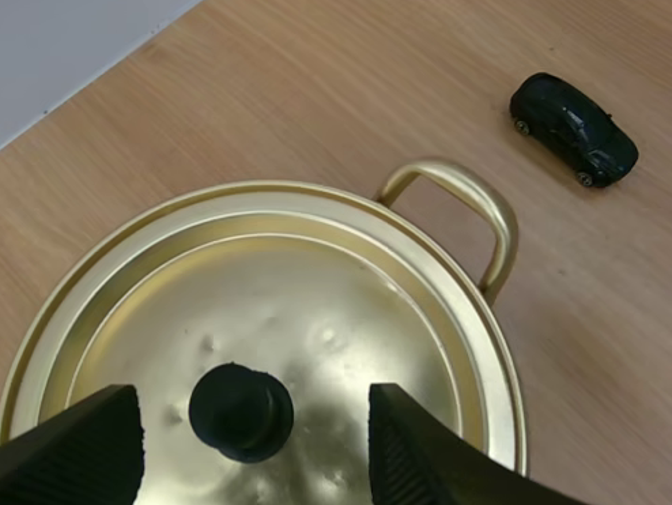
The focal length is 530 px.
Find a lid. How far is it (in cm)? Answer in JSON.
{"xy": [328, 330], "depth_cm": 18.0}
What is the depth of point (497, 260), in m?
0.17
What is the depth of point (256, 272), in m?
0.19
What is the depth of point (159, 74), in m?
0.32
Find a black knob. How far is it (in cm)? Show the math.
Pixel: (242, 411)
Endpoints: (226, 456), (255, 371)
Size in pixels = √((255 − 226)² + (456 − 371)²) = 90 px
Physical size ≈ 2.7 cm
Distance from the camera = focal length × physical size ÷ size in pixels = 530 × 2.7 ÷ 90 = 15.9 cm
